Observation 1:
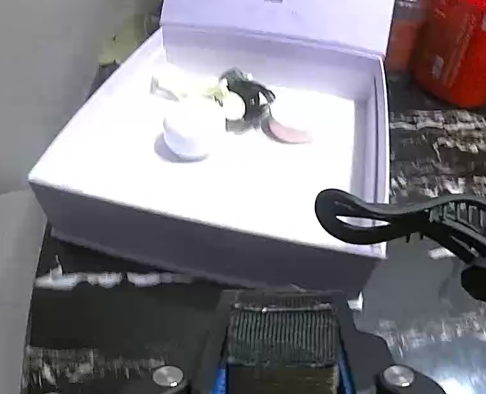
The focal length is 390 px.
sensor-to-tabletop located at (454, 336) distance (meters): 0.218
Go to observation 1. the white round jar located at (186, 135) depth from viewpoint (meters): 0.296
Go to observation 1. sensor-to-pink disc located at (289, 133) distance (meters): 0.324
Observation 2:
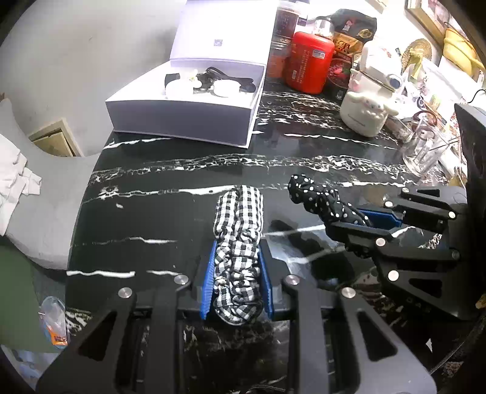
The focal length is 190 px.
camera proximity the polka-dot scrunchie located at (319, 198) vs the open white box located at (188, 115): polka-dot scrunchie
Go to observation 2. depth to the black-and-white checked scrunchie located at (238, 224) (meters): 0.118
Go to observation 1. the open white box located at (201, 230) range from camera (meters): 0.214
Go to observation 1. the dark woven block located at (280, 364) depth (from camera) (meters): 0.082
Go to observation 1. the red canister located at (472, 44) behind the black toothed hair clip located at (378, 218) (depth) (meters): 0.205
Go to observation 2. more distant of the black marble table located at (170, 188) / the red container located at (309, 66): red container
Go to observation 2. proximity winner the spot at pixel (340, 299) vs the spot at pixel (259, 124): spot at pixel (340, 299)
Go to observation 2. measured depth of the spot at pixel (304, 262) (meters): 0.156
